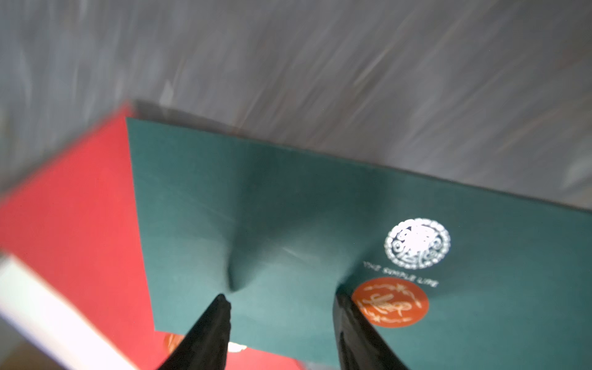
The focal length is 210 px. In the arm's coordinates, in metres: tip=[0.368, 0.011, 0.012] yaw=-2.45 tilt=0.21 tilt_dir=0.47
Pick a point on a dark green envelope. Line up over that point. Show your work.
Dark green envelope: pixel (288, 208)
Going straight down, the gripper lands at: (290, 293)
Offset right in the picture ≈ -0.001 m
Offset up in the picture ≈ 0.044 m
Picture right, in the arm's axes = (cos(yaw), sin(yaw)) = (cos(-2.45), sin(-2.45)) = (-0.770, -0.638)
Picture up, in the arm's axes = (-sin(yaw), cos(yaw)) = (0.638, -0.770)
Move = offset right * picture right + offset up * picture up = -0.001 * (-0.770, -0.638) + 0.044 * (0.638, -0.770) = (0.029, -0.033) m
Goal = tip + move = (0.368, 0.011) + (0.029, -0.033) = (0.397, -0.022) m
Length of the move = sqrt(0.029^2 + (-0.033)^2) = 0.044 m
Lined up already (within 0.02 m)? 0.044 >= 0.02, so no
